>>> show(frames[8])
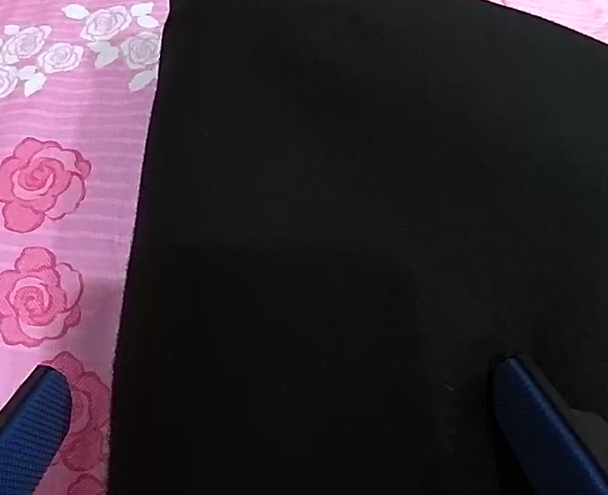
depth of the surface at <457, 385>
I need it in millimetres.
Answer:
105 mm
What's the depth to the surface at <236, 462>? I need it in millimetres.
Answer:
94 mm
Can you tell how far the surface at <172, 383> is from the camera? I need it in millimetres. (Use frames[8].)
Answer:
100 mm
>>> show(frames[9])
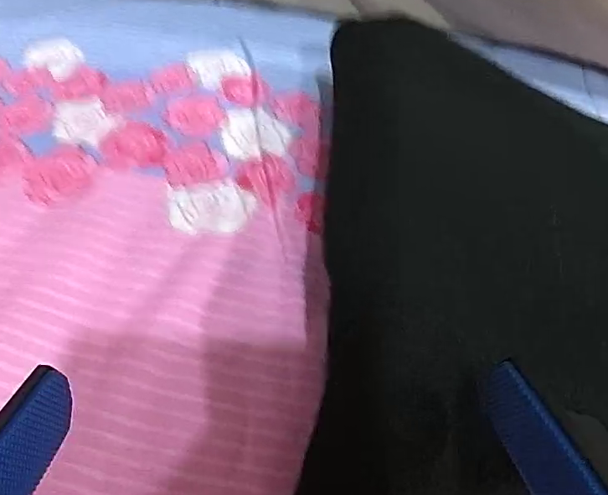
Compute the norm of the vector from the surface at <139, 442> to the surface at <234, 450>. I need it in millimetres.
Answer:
30 mm
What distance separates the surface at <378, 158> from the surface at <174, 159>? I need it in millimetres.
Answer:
103 mm
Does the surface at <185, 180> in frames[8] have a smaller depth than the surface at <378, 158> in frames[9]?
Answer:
yes
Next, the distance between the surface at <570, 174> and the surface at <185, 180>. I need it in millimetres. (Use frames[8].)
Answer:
101 mm
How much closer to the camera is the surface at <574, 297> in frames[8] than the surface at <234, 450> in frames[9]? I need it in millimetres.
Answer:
38 mm
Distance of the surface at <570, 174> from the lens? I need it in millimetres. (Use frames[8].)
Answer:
127 mm
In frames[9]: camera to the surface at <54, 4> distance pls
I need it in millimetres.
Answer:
314 mm
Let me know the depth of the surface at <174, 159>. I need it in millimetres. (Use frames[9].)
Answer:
232 mm
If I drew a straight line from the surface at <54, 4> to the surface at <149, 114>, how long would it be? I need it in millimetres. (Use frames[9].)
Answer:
160 mm
